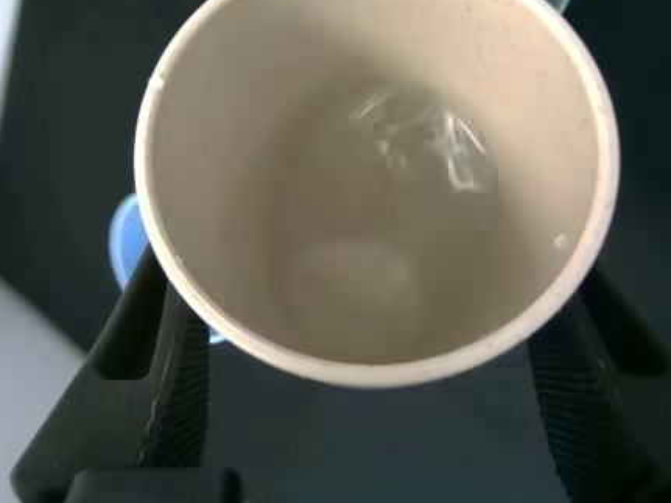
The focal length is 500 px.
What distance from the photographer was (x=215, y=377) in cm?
40.1

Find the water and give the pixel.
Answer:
(430,137)

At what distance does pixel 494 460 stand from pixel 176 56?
12.44 inches

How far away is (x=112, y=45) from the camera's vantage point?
32.9cm

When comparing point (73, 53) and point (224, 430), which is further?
point (224, 430)

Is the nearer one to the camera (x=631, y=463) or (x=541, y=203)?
(x=631, y=463)

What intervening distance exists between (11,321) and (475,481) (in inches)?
16.78

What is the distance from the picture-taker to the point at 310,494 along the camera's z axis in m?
0.401

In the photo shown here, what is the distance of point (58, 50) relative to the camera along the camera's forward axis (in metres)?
0.350

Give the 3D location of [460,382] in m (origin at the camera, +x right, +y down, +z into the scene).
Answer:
(0.076, 0.080, 0.313)

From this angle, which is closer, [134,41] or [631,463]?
[631,463]

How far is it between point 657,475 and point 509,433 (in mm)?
265

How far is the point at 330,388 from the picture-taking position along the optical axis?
356 mm

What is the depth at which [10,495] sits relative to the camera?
0.370 metres

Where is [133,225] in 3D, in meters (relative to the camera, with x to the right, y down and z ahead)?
(-0.103, -0.013, 0.251)

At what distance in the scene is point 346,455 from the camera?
0.372 m

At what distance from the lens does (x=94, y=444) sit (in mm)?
69

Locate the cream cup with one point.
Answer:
[291, 203]
